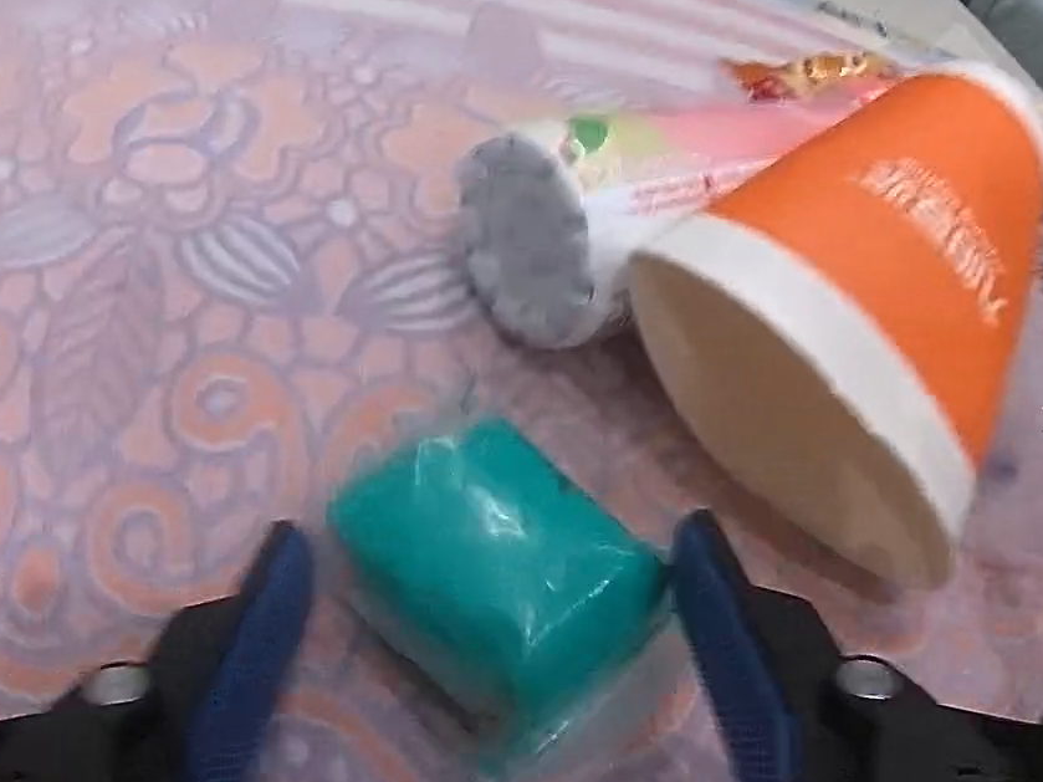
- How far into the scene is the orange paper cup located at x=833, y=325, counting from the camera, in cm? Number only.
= 12.4
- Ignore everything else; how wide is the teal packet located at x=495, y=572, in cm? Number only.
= 5.0
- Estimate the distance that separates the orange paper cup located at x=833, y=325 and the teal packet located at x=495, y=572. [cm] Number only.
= 7.0
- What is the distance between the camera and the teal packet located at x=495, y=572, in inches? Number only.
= 4.3
